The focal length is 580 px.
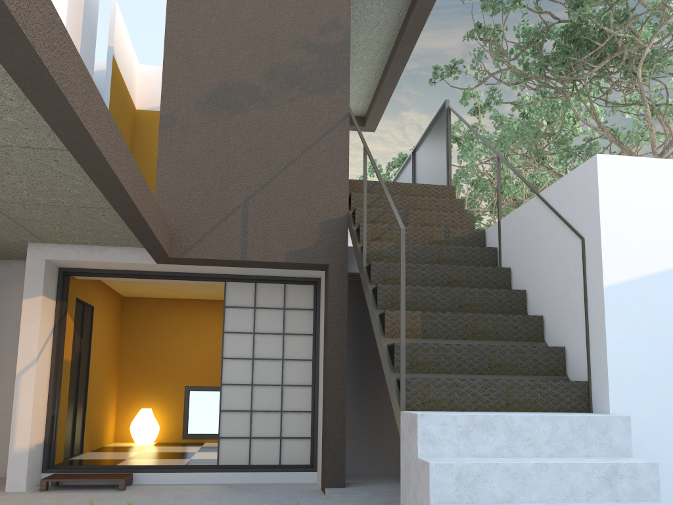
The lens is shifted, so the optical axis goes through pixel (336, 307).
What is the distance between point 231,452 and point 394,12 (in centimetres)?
524

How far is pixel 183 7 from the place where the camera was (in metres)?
5.45

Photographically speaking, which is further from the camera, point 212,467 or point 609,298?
point 212,467

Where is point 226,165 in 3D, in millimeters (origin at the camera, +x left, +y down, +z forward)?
(1005, -1296, 5299)

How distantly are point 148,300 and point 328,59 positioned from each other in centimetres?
451

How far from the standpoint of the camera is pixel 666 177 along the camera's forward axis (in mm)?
3467

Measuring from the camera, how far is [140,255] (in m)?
5.39

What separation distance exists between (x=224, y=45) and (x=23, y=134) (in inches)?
117

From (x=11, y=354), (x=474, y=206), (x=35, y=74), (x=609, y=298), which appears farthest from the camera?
(x=474, y=206)

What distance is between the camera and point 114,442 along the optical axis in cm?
810

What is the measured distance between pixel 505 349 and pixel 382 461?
2353 millimetres

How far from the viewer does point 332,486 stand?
5.04 m

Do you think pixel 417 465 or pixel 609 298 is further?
pixel 609 298

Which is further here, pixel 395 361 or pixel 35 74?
pixel 395 361

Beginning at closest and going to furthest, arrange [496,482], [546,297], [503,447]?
[496,482] → [503,447] → [546,297]

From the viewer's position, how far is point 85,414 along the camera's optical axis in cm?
670

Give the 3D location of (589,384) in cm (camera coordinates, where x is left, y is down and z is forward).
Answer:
(-148, 45, 340)

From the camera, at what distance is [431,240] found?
4968 mm

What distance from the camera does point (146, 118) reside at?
8.80 meters

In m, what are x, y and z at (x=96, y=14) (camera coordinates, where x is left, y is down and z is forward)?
(2.72, -3.31, 6.57)

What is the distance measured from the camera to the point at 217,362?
8.44m

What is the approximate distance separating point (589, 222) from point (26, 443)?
4790 mm

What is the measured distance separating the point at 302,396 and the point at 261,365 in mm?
514
